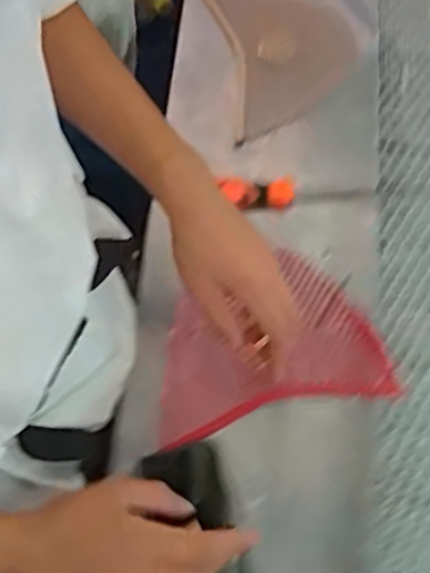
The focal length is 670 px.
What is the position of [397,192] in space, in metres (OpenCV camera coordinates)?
(0.206, -0.107, 0.746)

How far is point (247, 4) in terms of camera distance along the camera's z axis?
0.806 meters

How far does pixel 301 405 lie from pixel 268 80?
37.8cm

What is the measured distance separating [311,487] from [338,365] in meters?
0.118

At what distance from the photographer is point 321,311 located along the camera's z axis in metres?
0.694

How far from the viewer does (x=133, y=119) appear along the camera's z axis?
474 mm

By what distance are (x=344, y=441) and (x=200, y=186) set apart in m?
0.315

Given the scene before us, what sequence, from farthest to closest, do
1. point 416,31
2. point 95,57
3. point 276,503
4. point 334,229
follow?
1. point 416,31
2. point 334,229
3. point 276,503
4. point 95,57

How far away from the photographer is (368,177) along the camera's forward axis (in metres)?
0.737

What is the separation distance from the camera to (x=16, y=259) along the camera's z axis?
37.9 centimetres

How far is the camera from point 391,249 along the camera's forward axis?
72.8 centimetres

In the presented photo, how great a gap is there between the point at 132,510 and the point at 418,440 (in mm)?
319

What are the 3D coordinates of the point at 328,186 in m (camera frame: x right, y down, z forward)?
(0.128, -0.113, 0.748)

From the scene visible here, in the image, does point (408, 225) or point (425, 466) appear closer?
point (425, 466)

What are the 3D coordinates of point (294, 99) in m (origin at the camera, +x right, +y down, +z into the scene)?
(0.093, -0.221, 0.773)

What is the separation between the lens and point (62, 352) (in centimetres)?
47.8

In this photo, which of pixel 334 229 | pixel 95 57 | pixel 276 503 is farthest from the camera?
pixel 334 229

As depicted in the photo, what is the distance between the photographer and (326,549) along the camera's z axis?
2.047 feet

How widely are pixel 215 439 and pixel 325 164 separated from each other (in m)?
0.325

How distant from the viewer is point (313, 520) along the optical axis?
0.632 m

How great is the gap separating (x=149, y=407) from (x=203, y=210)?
25.1cm

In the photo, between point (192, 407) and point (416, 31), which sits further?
point (416, 31)

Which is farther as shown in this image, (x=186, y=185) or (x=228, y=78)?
(x=228, y=78)
